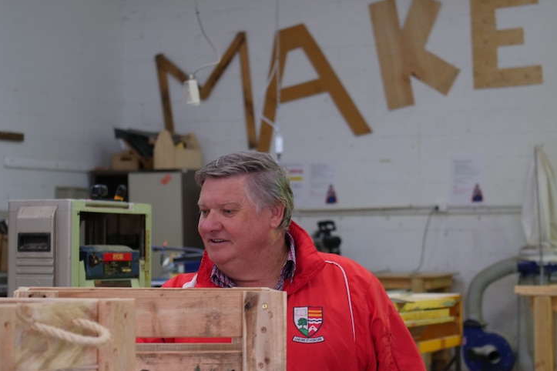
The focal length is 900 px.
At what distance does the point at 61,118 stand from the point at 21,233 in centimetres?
411

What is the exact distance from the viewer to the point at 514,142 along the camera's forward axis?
25.3 feet

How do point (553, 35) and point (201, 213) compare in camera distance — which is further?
point (553, 35)

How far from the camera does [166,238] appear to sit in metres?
8.09

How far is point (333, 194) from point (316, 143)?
51 cm

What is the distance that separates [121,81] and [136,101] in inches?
10.0

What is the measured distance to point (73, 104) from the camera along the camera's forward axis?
8.41 m

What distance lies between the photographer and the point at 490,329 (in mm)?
7776

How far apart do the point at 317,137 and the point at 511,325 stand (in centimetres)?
243

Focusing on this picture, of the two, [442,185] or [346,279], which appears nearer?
[346,279]

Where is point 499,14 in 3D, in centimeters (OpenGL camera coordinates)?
(191, 148, -779)

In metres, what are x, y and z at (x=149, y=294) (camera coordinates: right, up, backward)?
(-0.29, -0.24, -1.99)

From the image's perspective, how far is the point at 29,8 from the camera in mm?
7994

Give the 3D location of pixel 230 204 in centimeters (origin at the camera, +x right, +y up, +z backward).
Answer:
(-14, -5, -260)

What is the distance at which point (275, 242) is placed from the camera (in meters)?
2.67

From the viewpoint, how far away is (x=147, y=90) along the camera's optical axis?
906 cm

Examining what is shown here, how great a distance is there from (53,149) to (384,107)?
3.02m

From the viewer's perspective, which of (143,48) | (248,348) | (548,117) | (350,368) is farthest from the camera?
(143,48)

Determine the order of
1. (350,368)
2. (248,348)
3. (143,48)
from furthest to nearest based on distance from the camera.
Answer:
(143,48) → (350,368) → (248,348)

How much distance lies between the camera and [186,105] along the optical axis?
349 inches

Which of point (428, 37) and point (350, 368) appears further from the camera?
point (428, 37)

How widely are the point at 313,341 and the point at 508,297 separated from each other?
18.5 ft

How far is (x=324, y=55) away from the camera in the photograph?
27.4 ft
